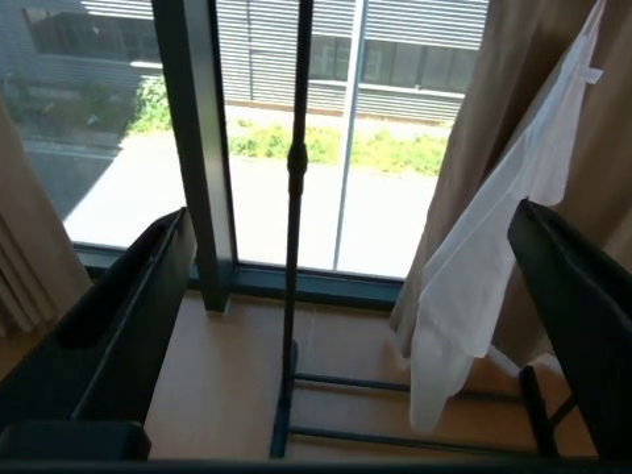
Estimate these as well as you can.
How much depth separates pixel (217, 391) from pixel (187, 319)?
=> 0.20 meters
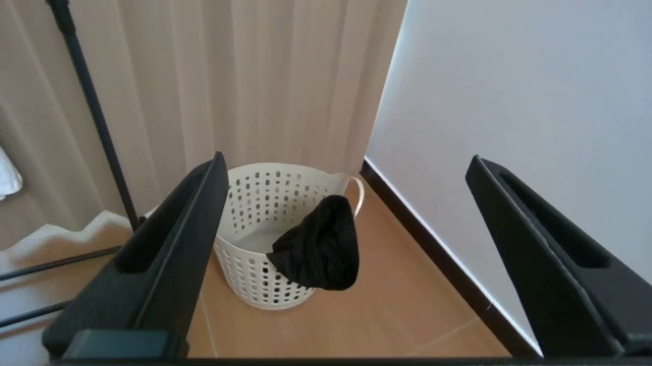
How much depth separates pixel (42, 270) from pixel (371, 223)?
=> 0.39 meters
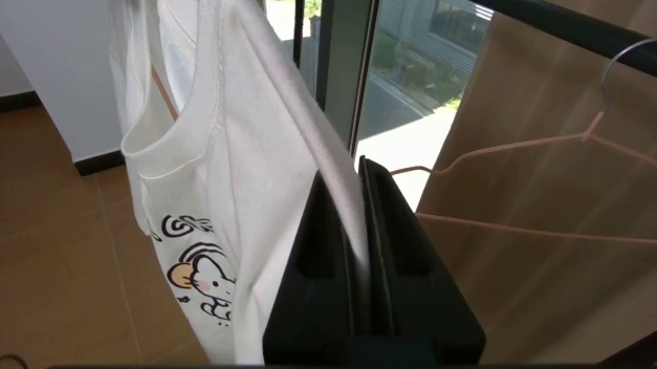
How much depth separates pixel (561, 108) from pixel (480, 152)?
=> 0.16 meters
